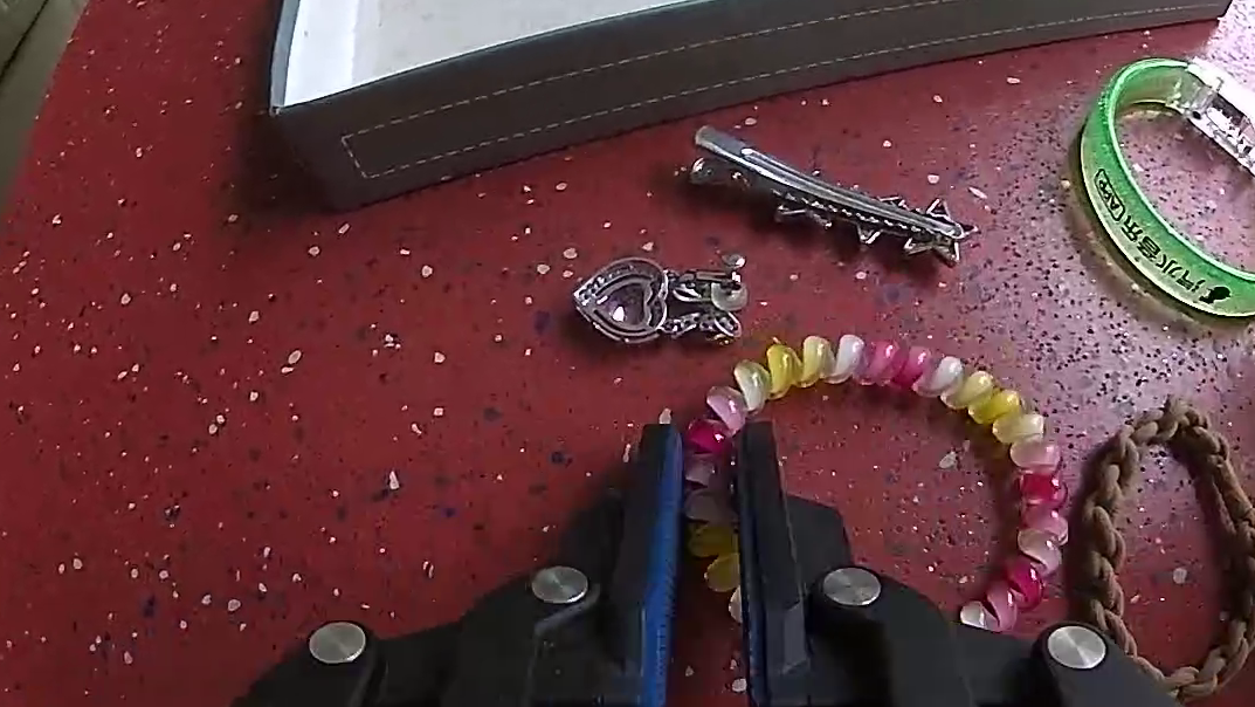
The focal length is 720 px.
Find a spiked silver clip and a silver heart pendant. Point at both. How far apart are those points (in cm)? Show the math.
Spiked silver clip: pixel (826, 208), depth ≈ 15.1 cm
Silver heart pendant: pixel (639, 303), depth ≈ 14.2 cm
Gap in the image plane ≈ 4.3 cm
Depth gap = 15.1 - 14.2 = 0.9 cm
Distance = sqrt(gap in the image plane^2 + depth gap^2) = sqrt(4.3^2 + 0.9^2) = 4.4 cm
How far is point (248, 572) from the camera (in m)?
0.12
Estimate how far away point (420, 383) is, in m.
0.14
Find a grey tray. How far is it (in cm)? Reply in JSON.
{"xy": [772, 50], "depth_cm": 16.1}
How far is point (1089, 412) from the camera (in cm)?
13.2
